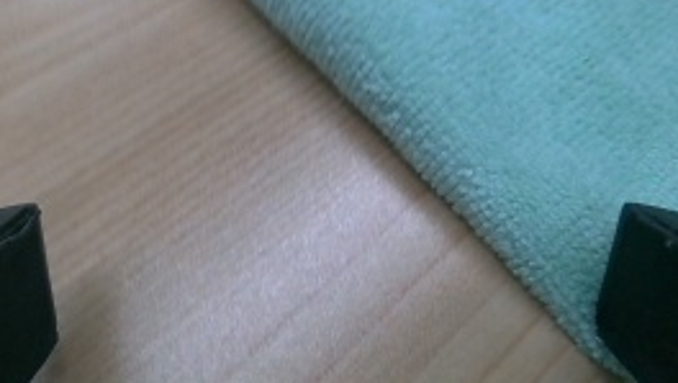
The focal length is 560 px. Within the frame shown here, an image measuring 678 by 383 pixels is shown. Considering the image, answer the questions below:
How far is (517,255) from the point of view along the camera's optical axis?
0.314ft

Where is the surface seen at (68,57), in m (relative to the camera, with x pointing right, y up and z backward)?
(-0.061, 0.030, -0.123)

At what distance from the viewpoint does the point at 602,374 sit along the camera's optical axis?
98 mm

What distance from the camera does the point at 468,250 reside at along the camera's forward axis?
0.348ft

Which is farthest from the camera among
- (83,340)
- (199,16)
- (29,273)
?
(199,16)

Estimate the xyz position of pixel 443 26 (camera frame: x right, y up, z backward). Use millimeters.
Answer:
(20, 31, -111)

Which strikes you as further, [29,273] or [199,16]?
[199,16]

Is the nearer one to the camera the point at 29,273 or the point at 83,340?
the point at 29,273

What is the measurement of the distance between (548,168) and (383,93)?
0.032m

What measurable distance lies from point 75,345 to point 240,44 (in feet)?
0.239

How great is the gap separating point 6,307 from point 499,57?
0.307ft

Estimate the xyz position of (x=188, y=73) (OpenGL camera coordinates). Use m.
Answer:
(-0.033, 0.026, -0.122)

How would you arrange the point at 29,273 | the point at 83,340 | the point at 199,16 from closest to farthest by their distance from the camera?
the point at 29,273, the point at 83,340, the point at 199,16

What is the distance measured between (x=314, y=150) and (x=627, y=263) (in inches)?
2.35

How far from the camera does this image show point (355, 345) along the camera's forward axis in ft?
0.320

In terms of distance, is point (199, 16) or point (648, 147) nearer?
point (648, 147)

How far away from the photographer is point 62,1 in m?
0.130

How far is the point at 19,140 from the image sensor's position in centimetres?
11.2

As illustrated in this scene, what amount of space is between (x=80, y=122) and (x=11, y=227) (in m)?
0.048

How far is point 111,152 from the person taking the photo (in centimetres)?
11.2

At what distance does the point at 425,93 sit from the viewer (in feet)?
0.340

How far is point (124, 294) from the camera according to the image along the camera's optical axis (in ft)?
0.325
